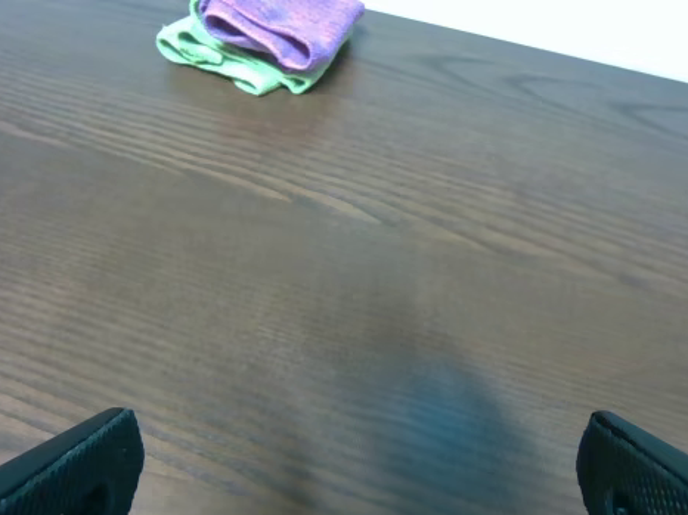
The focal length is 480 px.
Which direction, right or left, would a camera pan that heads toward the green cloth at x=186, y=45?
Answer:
left
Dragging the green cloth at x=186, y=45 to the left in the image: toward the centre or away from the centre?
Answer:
away from the centre
